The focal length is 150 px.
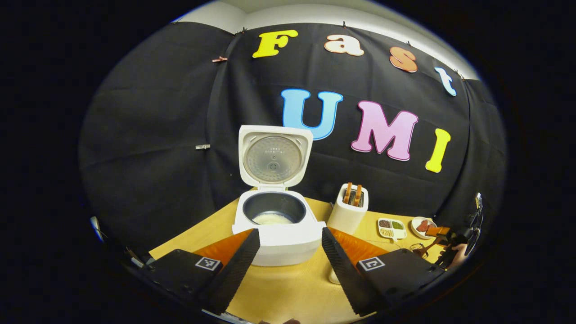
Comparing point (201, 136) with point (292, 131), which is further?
point (201, 136)

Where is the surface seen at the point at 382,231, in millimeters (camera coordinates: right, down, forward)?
(419, 338, 474)

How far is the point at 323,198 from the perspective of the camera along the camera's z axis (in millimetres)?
796

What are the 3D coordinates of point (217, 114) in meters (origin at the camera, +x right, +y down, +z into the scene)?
(-0.473, -0.382, 0.818)

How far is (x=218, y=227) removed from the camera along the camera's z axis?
0.483 metres

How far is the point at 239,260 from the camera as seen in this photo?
8.2 centimetres

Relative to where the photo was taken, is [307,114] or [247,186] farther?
[247,186]

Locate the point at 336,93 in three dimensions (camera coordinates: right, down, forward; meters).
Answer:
(0.252, -0.426, 0.642)

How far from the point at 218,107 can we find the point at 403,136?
1134mm

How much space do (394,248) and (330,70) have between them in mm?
1035

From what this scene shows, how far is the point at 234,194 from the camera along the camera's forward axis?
996 mm

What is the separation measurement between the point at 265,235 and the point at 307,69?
88.2 cm

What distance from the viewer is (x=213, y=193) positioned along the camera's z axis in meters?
0.947

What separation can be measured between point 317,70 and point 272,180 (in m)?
0.709

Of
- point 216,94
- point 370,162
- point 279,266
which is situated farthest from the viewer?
point 216,94

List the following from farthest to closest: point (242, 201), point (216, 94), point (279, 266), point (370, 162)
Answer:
point (216, 94), point (370, 162), point (242, 201), point (279, 266)

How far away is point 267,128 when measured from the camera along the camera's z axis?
0.432 metres

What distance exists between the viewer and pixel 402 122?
553mm

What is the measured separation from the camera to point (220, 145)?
0.883 m

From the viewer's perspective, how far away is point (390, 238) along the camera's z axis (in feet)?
1.432

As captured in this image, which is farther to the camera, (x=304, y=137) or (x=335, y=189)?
(x=335, y=189)

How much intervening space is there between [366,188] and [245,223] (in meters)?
0.654

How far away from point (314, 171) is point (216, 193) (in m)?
0.730
